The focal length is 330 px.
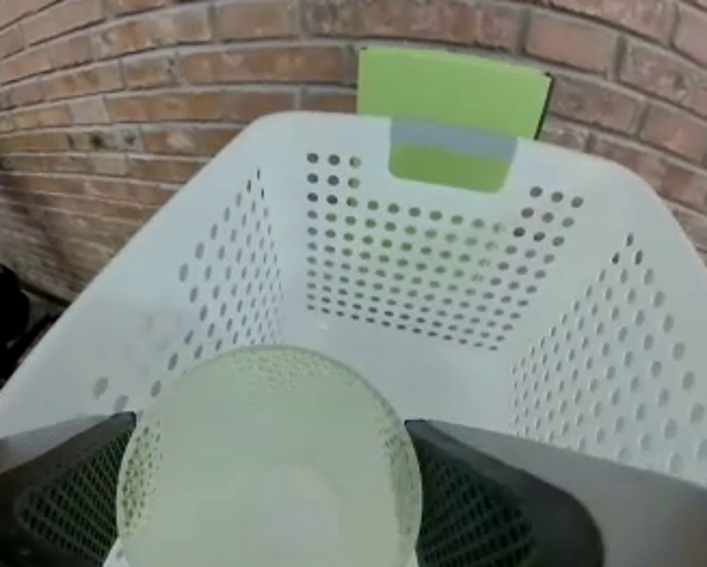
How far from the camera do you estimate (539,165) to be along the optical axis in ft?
0.65

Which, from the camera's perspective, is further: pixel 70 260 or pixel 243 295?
pixel 70 260

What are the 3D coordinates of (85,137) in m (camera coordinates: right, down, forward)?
(-0.520, -0.296, 0.468)

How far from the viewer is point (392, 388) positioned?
0.31m

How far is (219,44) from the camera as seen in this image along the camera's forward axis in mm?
341

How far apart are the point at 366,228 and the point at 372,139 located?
0.07 m

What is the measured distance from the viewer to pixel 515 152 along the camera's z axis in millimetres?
196

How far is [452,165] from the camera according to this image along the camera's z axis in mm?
210

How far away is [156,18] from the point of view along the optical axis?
31.2 centimetres

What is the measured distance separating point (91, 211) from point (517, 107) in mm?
868

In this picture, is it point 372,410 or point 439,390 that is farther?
point 439,390

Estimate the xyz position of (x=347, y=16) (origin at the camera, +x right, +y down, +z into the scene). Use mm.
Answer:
(9, -301, 311)

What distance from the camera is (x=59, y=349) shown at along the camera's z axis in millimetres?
78

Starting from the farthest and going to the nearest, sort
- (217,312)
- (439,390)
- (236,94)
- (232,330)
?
(236,94) > (439,390) > (232,330) > (217,312)

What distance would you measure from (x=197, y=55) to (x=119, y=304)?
1.399ft

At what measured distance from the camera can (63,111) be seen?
427mm

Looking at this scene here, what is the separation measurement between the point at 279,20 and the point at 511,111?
0.925 ft

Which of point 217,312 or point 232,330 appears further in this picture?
point 232,330

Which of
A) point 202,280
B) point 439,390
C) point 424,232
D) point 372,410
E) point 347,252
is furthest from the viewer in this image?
point 439,390

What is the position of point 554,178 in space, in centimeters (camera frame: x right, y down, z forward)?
(13.2, -6.4, 20.0)

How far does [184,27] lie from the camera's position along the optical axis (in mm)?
323

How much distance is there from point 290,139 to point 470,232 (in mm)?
143

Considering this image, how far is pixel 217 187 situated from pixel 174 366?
0.10 meters
